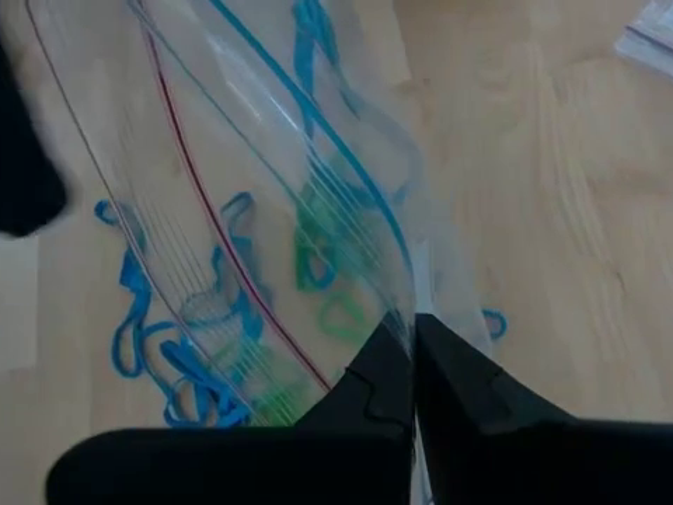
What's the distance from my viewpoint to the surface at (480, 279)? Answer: About 26.7 cm.
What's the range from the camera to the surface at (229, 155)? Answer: About 33.5 cm.
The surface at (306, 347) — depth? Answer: About 28.4 cm.
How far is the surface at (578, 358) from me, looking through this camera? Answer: About 24.2 cm.
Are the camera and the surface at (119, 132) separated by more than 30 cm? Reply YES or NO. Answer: YES.
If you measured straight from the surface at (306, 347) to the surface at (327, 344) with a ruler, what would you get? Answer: About 1.4 cm.
